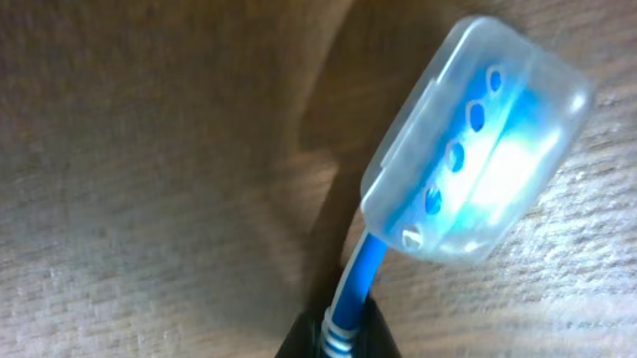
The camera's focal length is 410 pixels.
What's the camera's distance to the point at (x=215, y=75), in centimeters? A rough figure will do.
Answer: 7cm
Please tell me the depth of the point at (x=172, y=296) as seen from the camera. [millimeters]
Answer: 97mm
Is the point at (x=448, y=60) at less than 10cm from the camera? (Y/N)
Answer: Y
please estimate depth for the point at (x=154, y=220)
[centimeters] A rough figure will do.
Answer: 9cm
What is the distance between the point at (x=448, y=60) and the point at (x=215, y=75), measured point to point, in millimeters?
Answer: 40mm
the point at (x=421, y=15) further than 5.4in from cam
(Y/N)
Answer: N
